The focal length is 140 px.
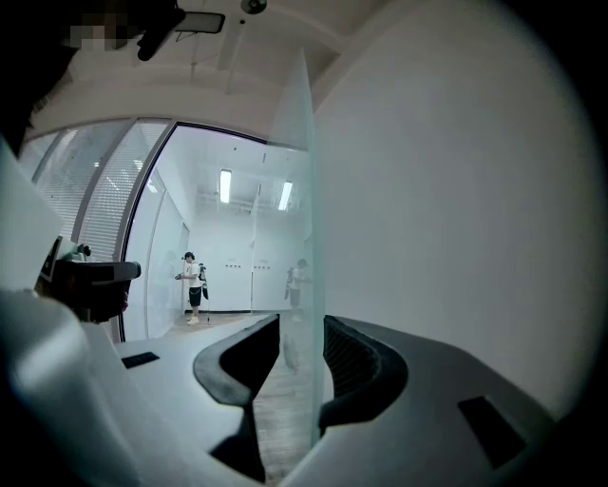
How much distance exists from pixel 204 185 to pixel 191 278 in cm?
250.8

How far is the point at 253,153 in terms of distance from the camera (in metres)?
2.740

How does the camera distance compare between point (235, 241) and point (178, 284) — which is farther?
point (235, 241)

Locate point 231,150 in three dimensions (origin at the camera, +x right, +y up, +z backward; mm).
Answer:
(-1522, 2002, -2578)

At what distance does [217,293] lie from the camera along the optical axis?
3.694 meters

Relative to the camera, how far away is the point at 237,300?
3966 mm

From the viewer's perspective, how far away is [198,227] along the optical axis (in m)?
3.712

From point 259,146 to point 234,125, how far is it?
31.9 centimetres

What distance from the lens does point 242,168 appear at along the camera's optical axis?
3089 millimetres

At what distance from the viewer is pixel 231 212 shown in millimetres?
4310

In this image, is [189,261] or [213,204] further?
[213,204]

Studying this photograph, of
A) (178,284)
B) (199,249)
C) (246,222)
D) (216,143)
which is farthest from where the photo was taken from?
(246,222)

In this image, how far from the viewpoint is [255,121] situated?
114.6cm

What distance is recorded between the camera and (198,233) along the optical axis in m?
3.696

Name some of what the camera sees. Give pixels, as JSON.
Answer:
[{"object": "bare white wall", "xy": [456, 189]}]

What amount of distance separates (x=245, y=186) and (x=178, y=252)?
247.7cm

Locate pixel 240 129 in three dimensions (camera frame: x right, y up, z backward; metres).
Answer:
(-0.563, 1.048, -1.052)

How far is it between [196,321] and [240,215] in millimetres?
3331
